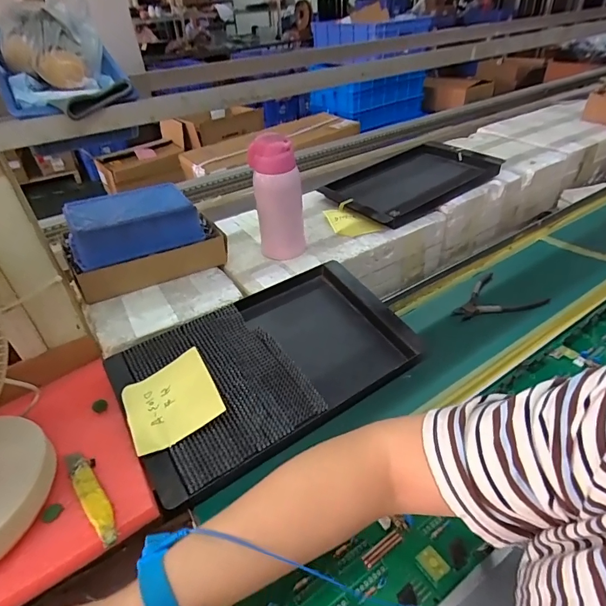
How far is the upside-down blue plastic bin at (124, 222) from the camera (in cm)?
66.0
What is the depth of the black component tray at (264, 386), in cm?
55.0
